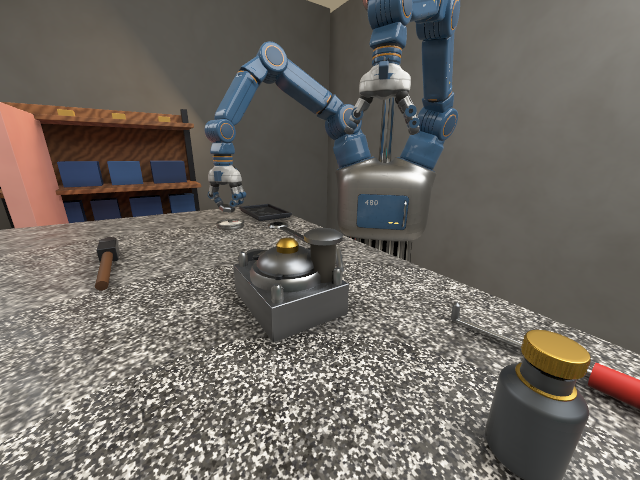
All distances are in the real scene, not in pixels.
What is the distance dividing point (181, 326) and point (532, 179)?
1915 mm

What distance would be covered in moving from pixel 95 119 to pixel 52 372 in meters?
1.472

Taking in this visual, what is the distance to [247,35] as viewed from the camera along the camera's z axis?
7.689 feet

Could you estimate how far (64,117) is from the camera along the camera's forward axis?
4.114ft

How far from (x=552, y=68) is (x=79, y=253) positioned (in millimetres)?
2184

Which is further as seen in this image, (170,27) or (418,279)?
(170,27)

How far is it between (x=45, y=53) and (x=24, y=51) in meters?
0.098

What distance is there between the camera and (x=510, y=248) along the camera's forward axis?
1.719 m

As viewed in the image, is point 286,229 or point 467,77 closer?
point 286,229

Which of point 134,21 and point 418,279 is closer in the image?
point 418,279

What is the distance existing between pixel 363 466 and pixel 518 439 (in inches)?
4.83

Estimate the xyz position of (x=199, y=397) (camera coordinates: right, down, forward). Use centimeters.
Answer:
(-12.7, 16.6, 28.3)

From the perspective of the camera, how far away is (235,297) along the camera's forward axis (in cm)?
48.0

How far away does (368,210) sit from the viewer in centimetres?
100.9

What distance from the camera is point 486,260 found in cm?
185.6

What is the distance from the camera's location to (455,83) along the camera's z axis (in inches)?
72.43

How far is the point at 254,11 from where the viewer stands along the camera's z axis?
2.325m

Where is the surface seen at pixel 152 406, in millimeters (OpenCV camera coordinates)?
(-170, 169, 273)

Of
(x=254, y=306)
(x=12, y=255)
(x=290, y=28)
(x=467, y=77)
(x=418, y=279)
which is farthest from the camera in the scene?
(x=290, y=28)

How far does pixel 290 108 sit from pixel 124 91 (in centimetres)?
138.0

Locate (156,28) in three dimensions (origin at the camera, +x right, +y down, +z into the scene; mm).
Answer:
(-1218, -1576, 2006)

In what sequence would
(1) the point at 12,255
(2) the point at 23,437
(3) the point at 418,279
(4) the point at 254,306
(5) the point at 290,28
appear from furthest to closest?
(5) the point at 290,28
(1) the point at 12,255
(3) the point at 418,279
(4) the point at 254,306
(2) the point at 23,437

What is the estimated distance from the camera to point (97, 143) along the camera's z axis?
5.045 ft
